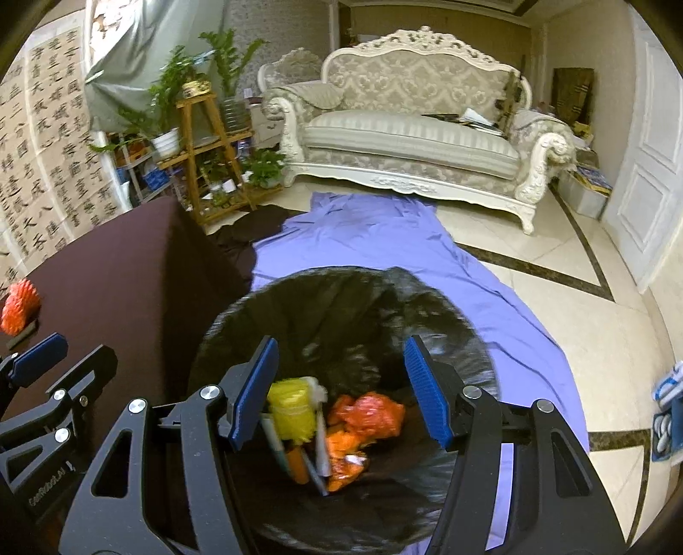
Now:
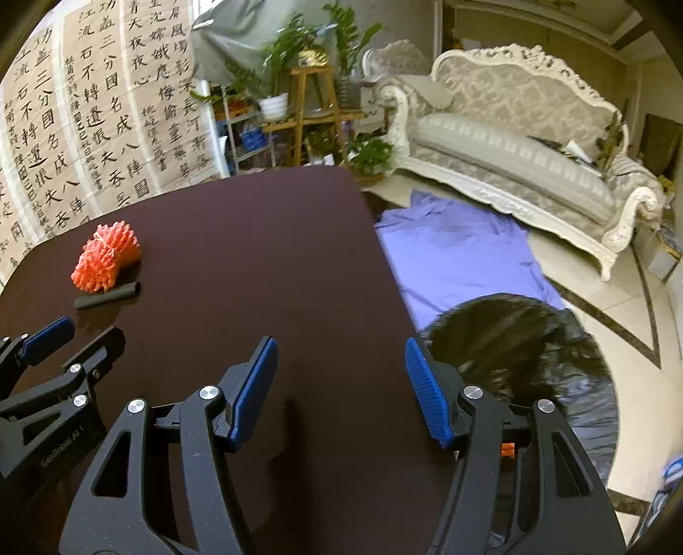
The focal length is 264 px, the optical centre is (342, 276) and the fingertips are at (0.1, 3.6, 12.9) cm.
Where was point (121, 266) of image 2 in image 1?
[27, 311]
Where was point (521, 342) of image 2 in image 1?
[355, 314]
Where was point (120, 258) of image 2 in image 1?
[25, 305]
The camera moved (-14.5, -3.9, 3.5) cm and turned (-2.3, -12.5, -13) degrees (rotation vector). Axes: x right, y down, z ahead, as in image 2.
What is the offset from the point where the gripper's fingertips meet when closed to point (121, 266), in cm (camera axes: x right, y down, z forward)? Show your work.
Match in image 1: (27, 311)
Lens distortion: too large to triangulate
Depth ~ 18.2 cm
Right of the camera ~ -20.7 cm
Down from the camera ~ -0.9 cm
From the fingertips = (right, down, depth) - fingertips = (-20.7, -0.9, 18.2) - (0.1, 3.6, 12.9) = (-20.8, -4.5, 5.3) cm
Is that point where the fingertips would close? no
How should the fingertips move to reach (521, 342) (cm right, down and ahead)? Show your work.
Match in image 1: (355, 314)
Lens distortion: too large to triangulate
Depth ~ 25.8 cm
Right of the camera ~ 21.5 cm
Down from the camera ~ 7.9 cm
From the fingertips = (right, down, depth) - fingertips = (21.5, 7.9, 25.8) - (0.1, 3.6, 12.9) = (21.4, 4.3, 12.9) cm
Is that point where the fingertips would close? no
